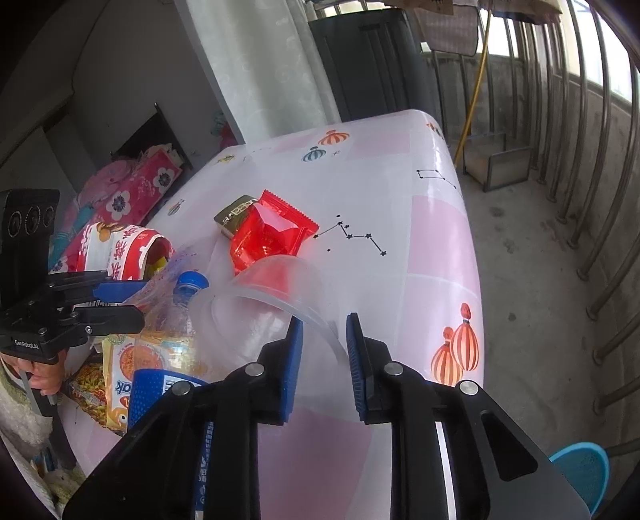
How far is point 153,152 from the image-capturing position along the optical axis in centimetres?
172.0

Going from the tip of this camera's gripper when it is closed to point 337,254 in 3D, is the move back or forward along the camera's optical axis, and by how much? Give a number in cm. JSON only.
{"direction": "forward", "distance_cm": 7.0}

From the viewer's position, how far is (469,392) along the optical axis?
6.1 cm

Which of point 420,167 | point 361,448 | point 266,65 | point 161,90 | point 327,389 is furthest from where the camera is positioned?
point 161,90

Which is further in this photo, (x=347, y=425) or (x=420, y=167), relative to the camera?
(x=420, y=167)

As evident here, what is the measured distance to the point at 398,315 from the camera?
0.480 ft

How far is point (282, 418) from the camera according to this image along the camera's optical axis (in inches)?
2.49

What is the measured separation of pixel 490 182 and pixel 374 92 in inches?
23.75

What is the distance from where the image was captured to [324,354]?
0.141 metres

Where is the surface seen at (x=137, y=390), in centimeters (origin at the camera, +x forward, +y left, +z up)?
(8.9, 10.2, -6.8)

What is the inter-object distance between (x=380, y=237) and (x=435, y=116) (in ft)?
2.721

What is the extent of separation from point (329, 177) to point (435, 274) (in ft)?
0.641

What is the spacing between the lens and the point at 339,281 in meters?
0.179

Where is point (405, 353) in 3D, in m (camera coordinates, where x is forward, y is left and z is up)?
(0.128, -0.044, -0.051)

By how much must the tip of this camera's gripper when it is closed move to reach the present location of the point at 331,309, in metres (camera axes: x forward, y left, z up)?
(0.025, -0.001, 0.007)

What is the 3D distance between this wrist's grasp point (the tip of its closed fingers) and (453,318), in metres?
0.078

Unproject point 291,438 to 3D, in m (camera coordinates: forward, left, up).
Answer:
(0.112, 0.021, -0.099)

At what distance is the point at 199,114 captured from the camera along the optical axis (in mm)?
1535

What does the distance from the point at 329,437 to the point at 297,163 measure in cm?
36.4

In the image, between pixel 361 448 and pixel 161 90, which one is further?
pixel 161 90

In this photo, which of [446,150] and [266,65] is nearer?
[446,150]

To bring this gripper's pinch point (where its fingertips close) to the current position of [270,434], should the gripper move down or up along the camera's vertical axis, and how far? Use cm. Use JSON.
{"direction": "down", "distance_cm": 6.4}

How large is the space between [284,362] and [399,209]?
17.5cm

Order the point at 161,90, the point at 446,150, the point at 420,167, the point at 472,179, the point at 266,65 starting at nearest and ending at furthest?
the point at 420,167
the point at 446,150
the point at 266,65
the point at 472,179
the point at 161,90

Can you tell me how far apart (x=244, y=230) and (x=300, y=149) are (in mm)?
281

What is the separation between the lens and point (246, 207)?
0.245 metres

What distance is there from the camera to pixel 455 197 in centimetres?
22.2
